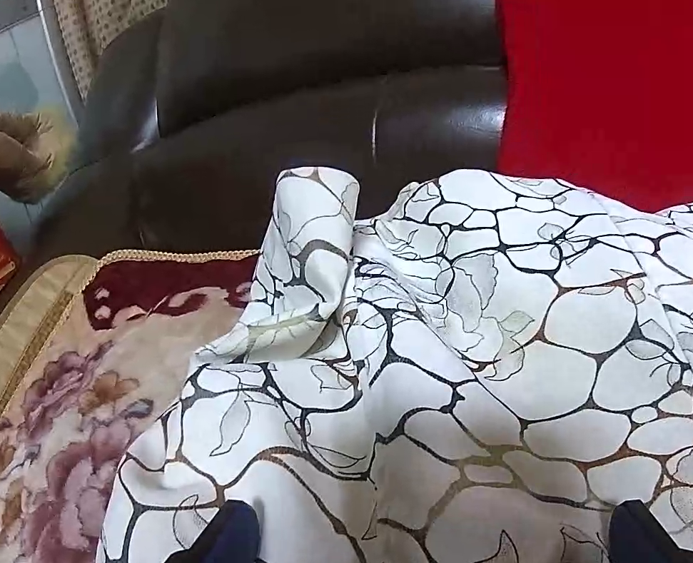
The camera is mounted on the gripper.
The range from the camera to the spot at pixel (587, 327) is 14.5 centimeters.
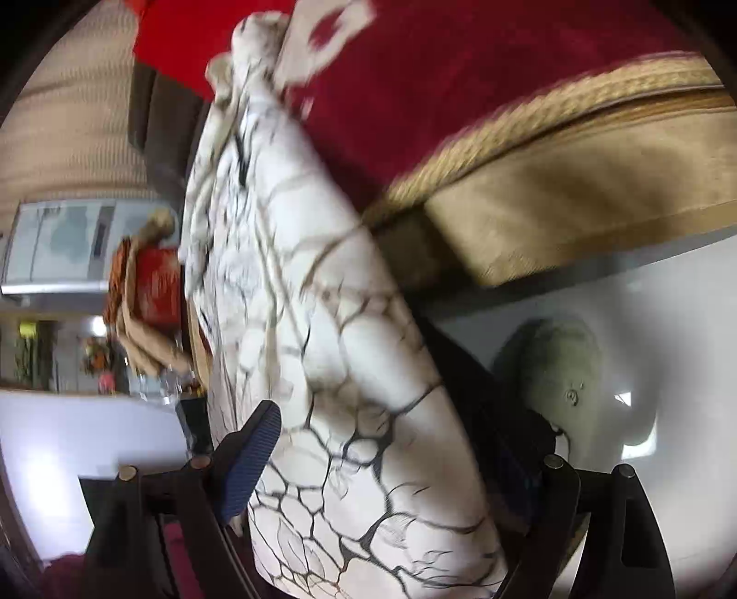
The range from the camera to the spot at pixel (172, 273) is 78.9 centimeters.
